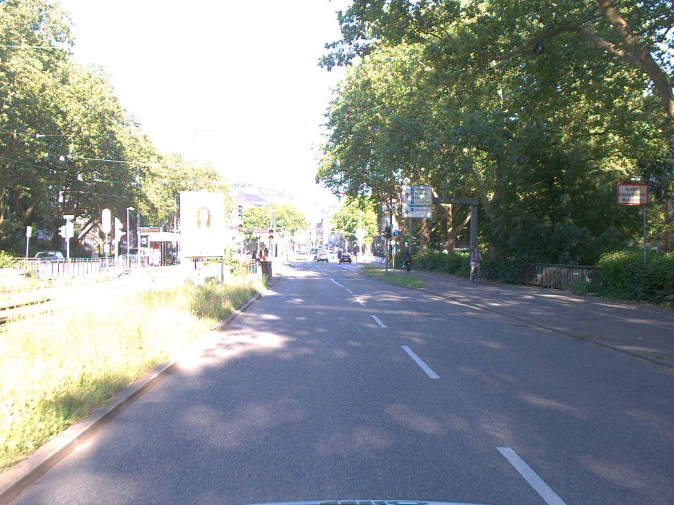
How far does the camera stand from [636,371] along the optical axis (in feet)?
30.8

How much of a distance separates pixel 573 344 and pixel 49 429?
953cm

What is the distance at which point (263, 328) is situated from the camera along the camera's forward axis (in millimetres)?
13897

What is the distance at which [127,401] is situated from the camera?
6.72 m

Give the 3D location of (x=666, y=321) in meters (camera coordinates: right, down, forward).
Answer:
(7.36, 1.47, 15.19)

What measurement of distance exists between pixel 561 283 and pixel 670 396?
2017cm

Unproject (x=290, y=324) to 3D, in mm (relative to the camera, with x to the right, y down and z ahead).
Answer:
(-997, 1481, 14767)

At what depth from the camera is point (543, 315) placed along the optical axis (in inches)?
676

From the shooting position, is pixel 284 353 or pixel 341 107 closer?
pixel 284 353

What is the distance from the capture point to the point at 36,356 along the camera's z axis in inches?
323

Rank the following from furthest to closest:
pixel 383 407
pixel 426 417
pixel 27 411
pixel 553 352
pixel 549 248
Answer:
pixel 549 248 → pixel 553 352 → pixel 383 407 → pixel 426 417 → pixel 27 411

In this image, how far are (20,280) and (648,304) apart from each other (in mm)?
22608

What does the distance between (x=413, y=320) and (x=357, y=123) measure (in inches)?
1254

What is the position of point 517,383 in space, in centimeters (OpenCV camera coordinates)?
(220, 152, 829)

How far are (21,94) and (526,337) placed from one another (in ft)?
123

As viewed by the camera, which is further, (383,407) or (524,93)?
(524,93)

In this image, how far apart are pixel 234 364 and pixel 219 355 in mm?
909

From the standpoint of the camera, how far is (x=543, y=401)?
23.9 ft

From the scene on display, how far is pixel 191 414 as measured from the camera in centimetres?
666

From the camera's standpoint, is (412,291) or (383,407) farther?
(412,291)

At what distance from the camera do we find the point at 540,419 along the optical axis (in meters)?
6.46

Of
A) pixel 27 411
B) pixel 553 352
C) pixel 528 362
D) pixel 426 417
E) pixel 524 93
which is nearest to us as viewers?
pixel 27 411

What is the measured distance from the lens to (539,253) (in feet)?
100
